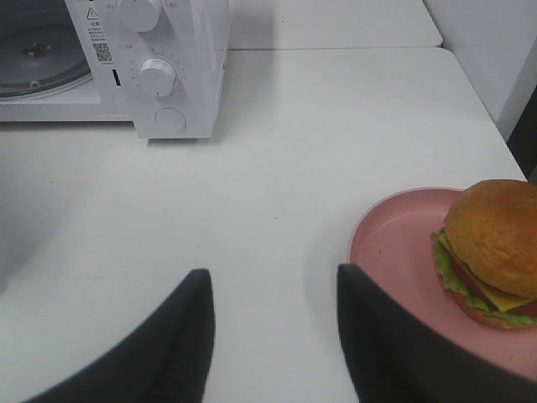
[INFO] the pink plate at (393, 240) left-right relation to gripper: Right.
[INFO] required lateral move for the burger at (492, 253): Right.
[INFO] forward reach from fingertips to the pink plate at (393, 240): 10.5 inches.
